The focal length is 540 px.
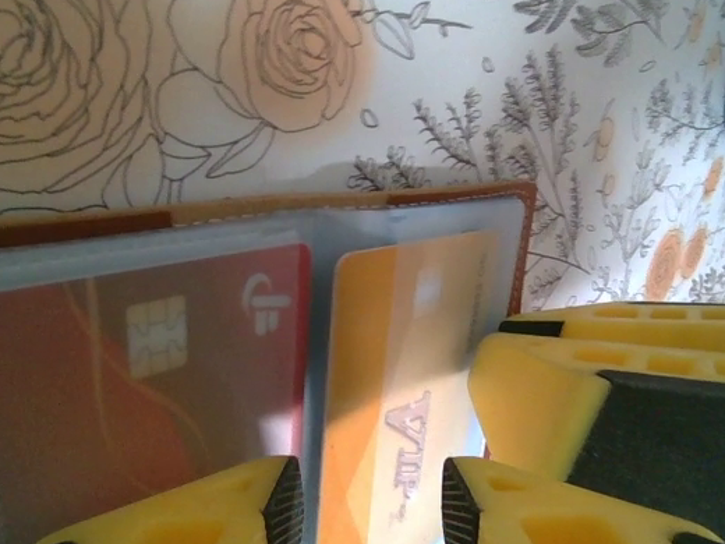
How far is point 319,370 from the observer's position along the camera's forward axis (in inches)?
3.76

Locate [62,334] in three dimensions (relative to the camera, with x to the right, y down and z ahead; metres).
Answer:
(-0.036, 0.007, 0.064)

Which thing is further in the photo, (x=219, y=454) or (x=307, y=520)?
(x=307, y=520)

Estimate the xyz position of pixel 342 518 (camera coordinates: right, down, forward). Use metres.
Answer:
(-0.004, 0.050, 0.110)

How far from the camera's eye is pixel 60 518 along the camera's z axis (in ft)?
0.229

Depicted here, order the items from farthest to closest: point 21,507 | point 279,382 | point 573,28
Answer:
point 573,28 > point 279,382 > point 21,507

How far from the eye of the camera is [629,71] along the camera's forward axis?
0.563ft

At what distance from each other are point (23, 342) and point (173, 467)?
0.098 feet

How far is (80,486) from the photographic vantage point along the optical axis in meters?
0.070

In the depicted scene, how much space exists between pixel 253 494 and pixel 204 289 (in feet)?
0.096

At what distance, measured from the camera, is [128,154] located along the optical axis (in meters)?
0.076

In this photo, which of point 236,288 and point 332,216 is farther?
point 332,216

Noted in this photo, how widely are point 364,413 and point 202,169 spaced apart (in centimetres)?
5.5

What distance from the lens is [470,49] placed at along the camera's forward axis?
11.8 cm

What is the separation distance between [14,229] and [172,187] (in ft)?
0.071

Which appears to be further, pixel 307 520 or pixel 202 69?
pixel 307 520

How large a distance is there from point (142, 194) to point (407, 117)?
5.6 centimetres

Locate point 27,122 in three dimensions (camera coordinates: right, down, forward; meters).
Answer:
(-0.042, -0.019, 0.067)

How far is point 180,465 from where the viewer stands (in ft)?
0.264

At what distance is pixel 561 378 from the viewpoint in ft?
0.318

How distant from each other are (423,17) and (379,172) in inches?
1.22

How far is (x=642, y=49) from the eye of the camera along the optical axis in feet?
0.568

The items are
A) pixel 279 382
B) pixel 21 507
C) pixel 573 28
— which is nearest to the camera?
pixel 21 507
